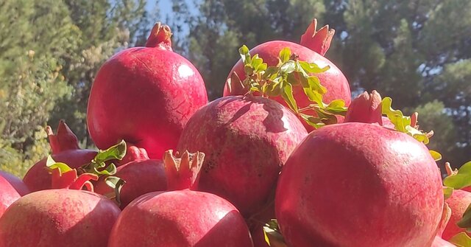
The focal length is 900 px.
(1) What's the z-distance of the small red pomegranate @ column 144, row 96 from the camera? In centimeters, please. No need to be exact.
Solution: about 62 cm
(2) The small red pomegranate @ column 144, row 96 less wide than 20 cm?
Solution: yes
